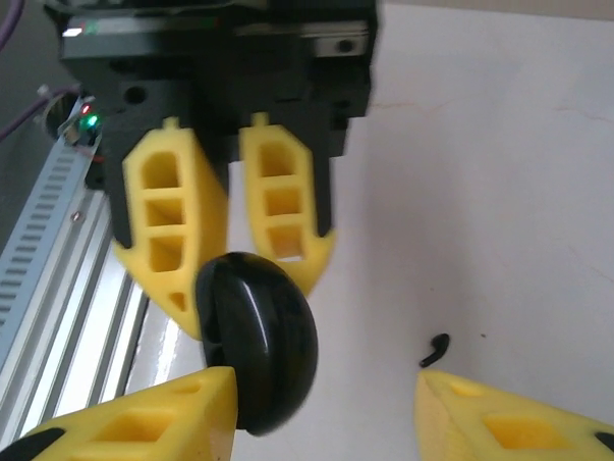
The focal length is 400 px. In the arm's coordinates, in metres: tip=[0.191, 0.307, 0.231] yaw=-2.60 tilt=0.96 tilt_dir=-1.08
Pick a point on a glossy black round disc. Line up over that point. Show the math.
Glossy black round disc: at (257, 342)
Where the gripper would land: (301, 434)
Error right in the image ≈ -0.016 m
Error up in the image ≈ 0.008 m
Image right, in the arm's axes = (cos(yaw), sin(yaw)) = (cos(-2.60), sin(-2.60)) = (-0.857, -0.516)
Image up, in the arm's axes = (-sin(yaw), cos(yaw)) = (0.516, -0.857)
Move = error right × image right + error up × image up = -0.016 × (-0.857, -0.516) + 0.008 × (0.516, -0.857) = (0.018, 0.001) m
Target = tip + move = (0.191, 0.307) + (0.018, 0.001) = (0.209, 0.308) m
Distance to move = √(0.018² + 0.001²) = 0.018 m
Lined up to begin with (within 0.02 m)? 0.018 < 0.02, so yes
